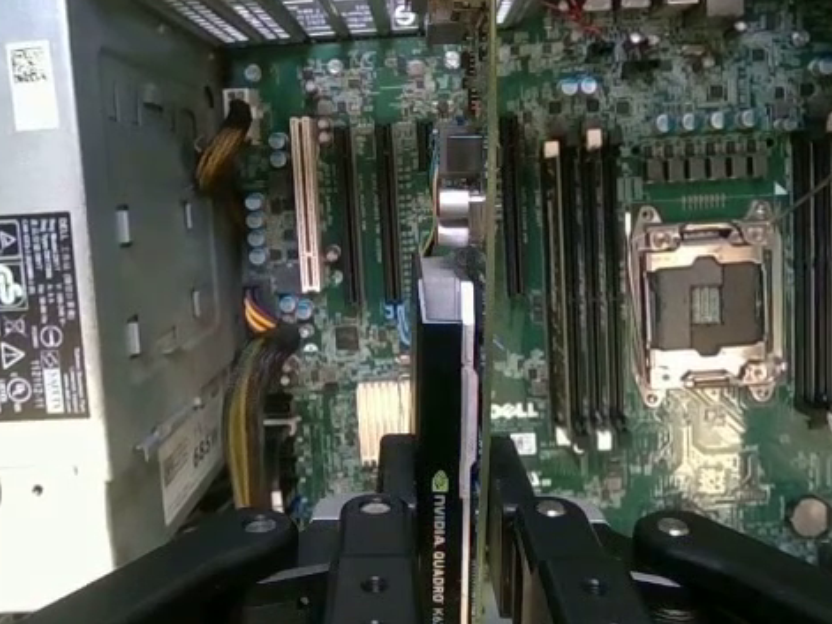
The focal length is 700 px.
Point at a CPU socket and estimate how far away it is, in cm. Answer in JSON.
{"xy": [705, 280], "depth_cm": 34.6}
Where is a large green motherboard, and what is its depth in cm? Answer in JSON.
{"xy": [702, 103], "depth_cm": 34.0}
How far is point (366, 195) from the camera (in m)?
0.348
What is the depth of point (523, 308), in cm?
35.3
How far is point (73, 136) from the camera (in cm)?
20.9
